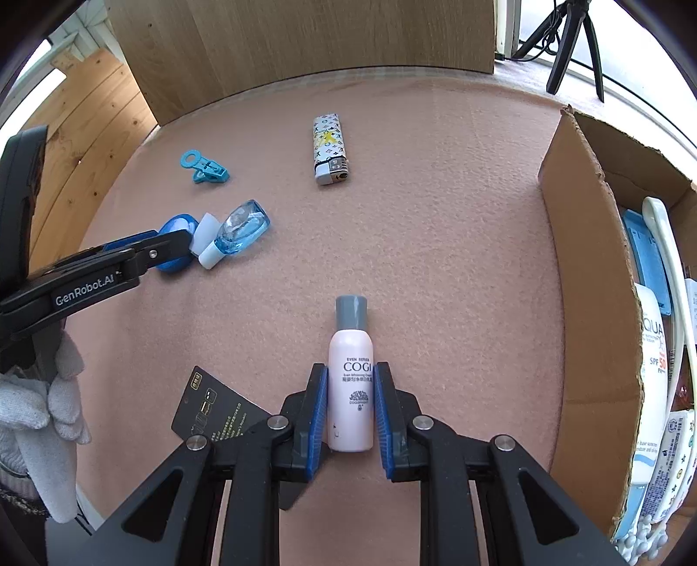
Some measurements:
Operator: Farther one, the spot at pixel (197, 268) or the spot at pixel (509, 336)?
a) the spot at pixel (197, 268)
b) the spot at pixel (509, 336)
Robot: a
Operator: From the camera, how far is the spot at pixel (435, 401)?
a) 24.0 cm
b) 11.7 cm
c) 101.1 cm
d) 49.2 cm
Robot: b
Operator: depth from camera for the spot at pixel (404, 397)
a) 9.4 cm
b) 5.1 cm
Robot: a
Operator: Is distance camera to the spot at pixel (394, 83) smaller than 10 cm?
a) Yes
b) No
Robot: b
